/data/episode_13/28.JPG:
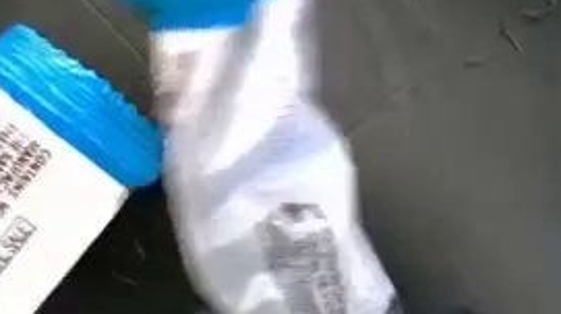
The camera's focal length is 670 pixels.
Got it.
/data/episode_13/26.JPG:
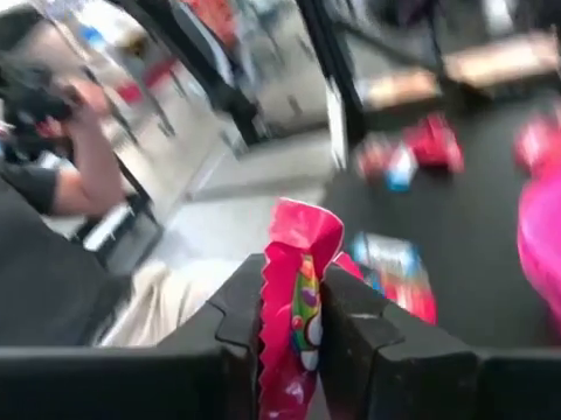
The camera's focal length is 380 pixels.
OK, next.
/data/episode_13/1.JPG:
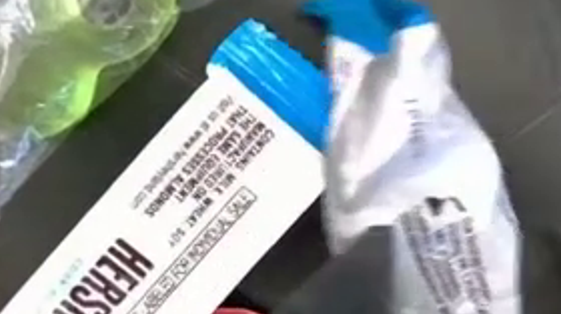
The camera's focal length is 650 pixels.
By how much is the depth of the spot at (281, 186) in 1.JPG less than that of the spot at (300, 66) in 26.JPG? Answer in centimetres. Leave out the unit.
332
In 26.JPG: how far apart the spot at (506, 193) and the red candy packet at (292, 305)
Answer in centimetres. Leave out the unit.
51
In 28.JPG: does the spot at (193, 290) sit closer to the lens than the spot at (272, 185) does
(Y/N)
N
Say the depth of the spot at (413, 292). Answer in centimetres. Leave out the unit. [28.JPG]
13
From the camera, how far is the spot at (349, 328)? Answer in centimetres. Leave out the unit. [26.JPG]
7
